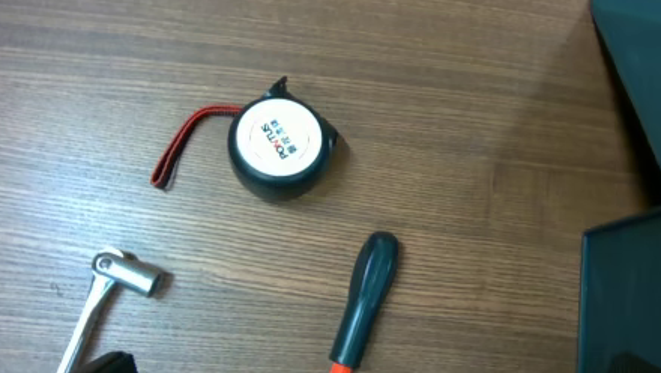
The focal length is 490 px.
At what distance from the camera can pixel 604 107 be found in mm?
318

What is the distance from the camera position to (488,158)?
0.30 meters

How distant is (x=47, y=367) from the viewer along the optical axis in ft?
0.86

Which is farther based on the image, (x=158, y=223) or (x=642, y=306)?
(x=158, y=223)

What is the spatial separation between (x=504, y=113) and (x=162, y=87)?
21.4 centimetres

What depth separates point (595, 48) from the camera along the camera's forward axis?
329 millimetres

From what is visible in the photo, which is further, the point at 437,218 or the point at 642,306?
the point at 437,218

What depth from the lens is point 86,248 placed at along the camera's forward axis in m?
0.28

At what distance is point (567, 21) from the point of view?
33.3 cm

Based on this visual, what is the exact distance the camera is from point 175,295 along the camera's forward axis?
0.903 ft

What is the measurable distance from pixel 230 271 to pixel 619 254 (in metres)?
0.22

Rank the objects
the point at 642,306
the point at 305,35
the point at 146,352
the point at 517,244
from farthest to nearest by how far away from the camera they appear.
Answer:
the point at 305,35 > the point at 517,244 > the point at 146,352 > the point at 642,306

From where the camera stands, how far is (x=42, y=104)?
0.30m

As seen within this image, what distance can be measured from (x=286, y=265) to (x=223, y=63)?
130 millimetres

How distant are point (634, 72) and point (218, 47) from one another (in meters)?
0.26

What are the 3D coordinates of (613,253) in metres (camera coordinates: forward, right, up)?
(0.265, 0.163, -0.038)

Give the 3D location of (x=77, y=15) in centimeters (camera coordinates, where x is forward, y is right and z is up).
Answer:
(31.3, -15.3, 10.3)

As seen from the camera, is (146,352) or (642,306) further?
(146,352)

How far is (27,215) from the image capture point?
0.28m

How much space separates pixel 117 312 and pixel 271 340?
84mm

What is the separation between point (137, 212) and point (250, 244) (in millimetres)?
65

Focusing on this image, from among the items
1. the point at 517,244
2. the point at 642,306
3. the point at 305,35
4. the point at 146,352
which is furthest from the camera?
the point at 305,35

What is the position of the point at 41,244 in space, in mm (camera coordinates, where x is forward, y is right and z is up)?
(279, -157, -32)
